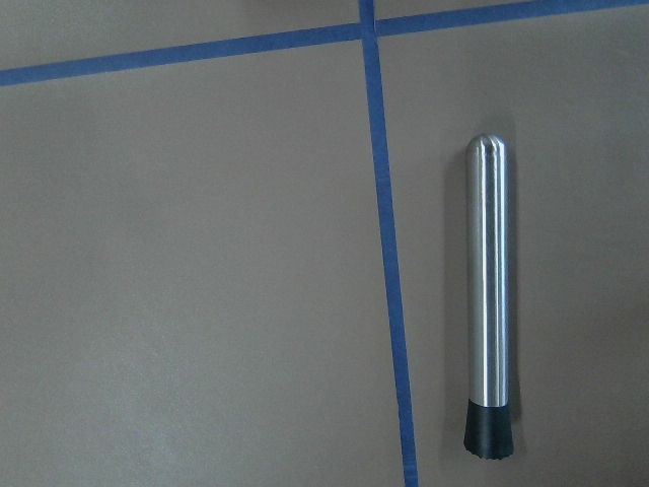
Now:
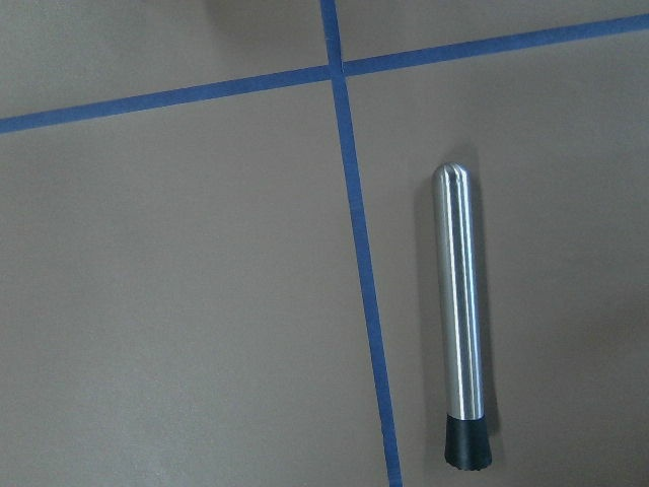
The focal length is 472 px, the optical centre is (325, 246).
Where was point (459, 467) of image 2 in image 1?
[480, 455]
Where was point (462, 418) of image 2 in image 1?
[485, 405]
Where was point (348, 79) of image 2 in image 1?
[380, 39]
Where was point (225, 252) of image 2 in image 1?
[241, 222]
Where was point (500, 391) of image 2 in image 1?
[525, 378]
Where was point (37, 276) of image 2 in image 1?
[39, 242]
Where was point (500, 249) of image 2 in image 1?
[533, 228]
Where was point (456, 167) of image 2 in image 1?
[494, 139]
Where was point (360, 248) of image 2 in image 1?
[385, 223]
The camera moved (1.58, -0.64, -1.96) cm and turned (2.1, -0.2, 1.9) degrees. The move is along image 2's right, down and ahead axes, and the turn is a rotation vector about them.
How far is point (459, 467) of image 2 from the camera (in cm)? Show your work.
Same point in image 1: (480, 455)
Lens distortion: small
With the camera's turn undone = (480, 455) rotated by (-2.1, 0.2, -1.9) degrees = (492, 471)
Parallax in x = 492 - 459 = 33 px
Pixels from centre = 492 - 325 = 167 px
Depth = (focal length · move right - pixels from centre · move ahead) / parallax = (472 · 1.58 - 167 · (-1.96)) / 33 = (745.76 - (-327.32)) / 33 = 1073.08 / 33 = 32.5 cm
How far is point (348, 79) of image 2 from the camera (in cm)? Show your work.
Same point in image 1: (380, 39)
Lens distortion: small
With the camera's turn undone = (380, 39) rotated by (-2.1, 0.2, -1.9) degrees = (374, 58)
Parallax in x = 374 - 348 = 26 px
Pixels from centre = 374 - 325 = 49 px
Depth = (focal length · move right - pixels from centre · move ahead) / parallax = (472 · 1.58 - 49 · (-1.96)) / 26 = (745.76 - (-96.04)) / 26 = 841.8 / 26 = 32.4 cm
